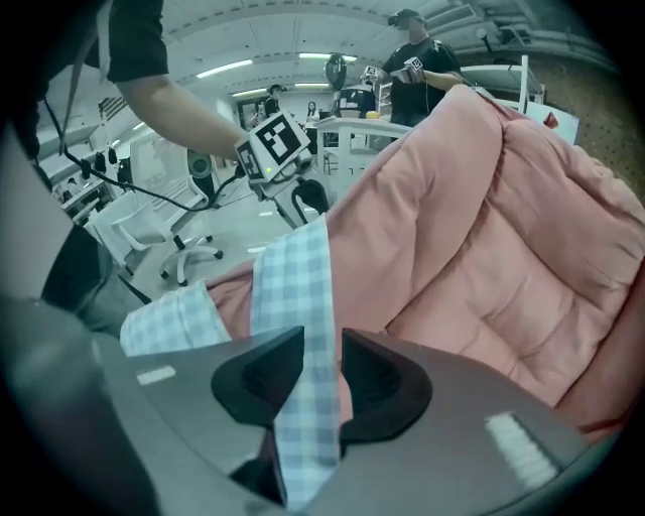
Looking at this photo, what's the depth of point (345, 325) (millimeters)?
154 mm.
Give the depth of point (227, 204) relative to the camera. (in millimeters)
1704 mm.
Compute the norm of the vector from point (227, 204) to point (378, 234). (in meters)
2.132 m.
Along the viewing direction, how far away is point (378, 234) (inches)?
6.4 in.
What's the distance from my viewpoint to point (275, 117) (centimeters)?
14.9 cm.
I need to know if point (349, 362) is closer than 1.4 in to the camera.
No.
